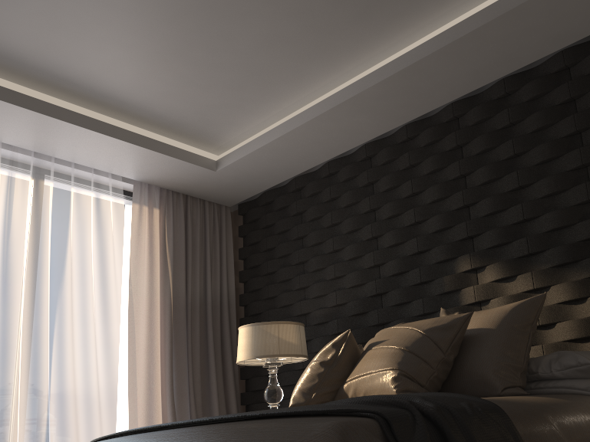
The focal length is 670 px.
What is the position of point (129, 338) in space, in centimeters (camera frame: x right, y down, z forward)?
(-117, 84, 506)

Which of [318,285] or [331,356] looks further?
[318,285]

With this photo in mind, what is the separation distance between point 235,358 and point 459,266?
7.75ft

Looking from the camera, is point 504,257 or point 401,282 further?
point 401,282

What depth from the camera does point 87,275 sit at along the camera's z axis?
4.93 metres

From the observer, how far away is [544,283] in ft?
11.5

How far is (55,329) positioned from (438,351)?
2842mm

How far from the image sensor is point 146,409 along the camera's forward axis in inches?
197

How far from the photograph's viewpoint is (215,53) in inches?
158

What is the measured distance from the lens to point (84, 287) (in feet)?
16.1

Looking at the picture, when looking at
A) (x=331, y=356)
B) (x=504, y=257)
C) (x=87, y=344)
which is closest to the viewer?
(x=331, y=356)

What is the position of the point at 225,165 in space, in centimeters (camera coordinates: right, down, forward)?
(-51, -42, 518)

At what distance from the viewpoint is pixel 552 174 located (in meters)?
3.60

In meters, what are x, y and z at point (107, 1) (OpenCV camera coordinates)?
(-0.92, -1.10, 3.53)

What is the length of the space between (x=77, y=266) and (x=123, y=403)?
101 centimetres

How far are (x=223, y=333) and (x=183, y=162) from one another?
4.85ft

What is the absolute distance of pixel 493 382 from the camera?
9.25 feet

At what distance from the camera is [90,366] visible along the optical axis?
189 inches

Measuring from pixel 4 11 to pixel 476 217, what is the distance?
275 centimetres

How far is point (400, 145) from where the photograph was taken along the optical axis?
4.56 metres

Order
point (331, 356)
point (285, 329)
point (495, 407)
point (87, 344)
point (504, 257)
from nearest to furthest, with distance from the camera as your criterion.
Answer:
point (495, 407), point (331, 356), point (504, 257), point (285, 329), point (87, 344)

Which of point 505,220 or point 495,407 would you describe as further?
point 505,220

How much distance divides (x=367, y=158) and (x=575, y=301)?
76.3 inches
